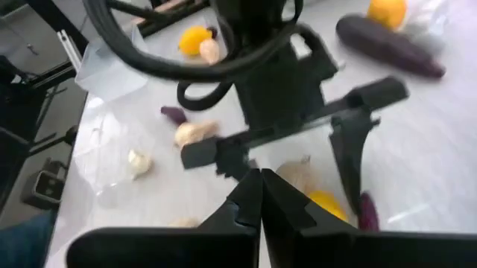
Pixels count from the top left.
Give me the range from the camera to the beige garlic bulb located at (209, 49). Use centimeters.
About 44.5 cm from the camera.
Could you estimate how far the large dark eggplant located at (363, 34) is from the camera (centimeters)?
Looks like 33.1 cm.
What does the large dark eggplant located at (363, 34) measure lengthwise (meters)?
It's 0.155 m long.
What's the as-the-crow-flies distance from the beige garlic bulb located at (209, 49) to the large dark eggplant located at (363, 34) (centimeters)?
roughly 25.4 cm
